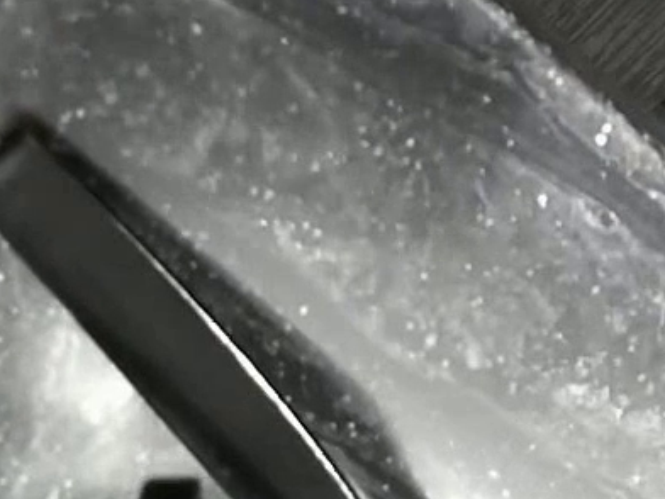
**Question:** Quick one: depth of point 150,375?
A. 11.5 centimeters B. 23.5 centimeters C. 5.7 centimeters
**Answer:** B

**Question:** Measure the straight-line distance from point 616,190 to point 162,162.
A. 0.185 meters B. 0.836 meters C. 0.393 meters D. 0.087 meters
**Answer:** D

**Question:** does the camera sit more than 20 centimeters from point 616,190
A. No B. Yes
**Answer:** B

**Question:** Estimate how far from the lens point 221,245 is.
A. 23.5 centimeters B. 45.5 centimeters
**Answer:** A

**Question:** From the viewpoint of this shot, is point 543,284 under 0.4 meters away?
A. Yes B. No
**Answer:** A

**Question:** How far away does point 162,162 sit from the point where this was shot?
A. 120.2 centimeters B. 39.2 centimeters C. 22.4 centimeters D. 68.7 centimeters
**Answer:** C

